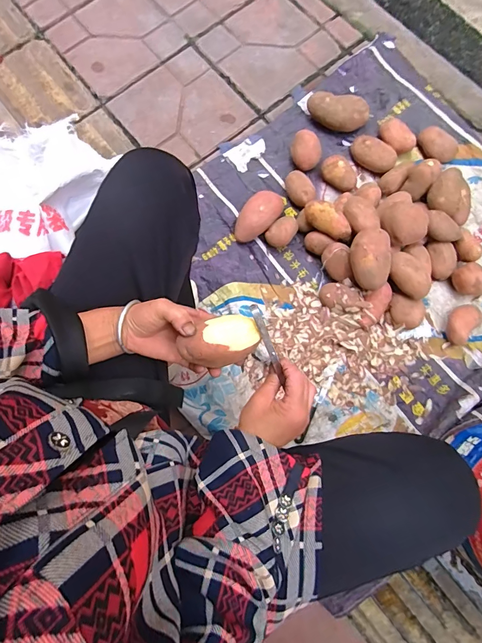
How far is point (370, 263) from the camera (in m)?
0.729
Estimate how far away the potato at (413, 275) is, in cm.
77.5
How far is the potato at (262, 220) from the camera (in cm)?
85.0
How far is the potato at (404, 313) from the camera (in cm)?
79.5
